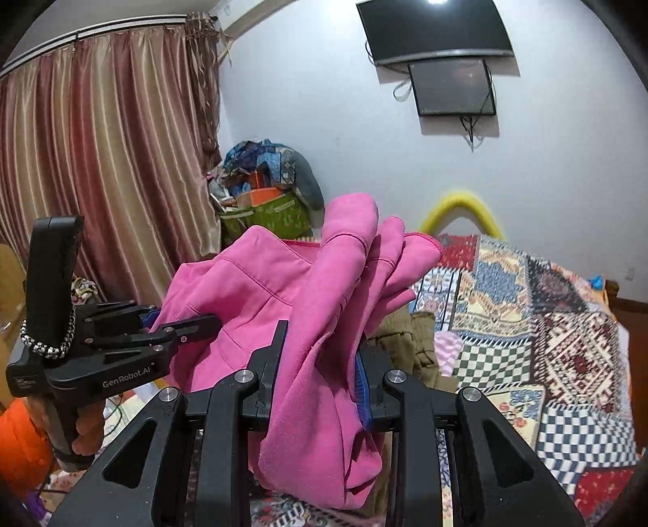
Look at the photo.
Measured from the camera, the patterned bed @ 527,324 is 319 millimeters away.
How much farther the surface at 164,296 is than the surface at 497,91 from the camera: 657 millimeters.
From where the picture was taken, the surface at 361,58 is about 1007 millimeters away.
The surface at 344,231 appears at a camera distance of 109 millimeters.
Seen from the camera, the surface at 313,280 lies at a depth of 105 millimeters.
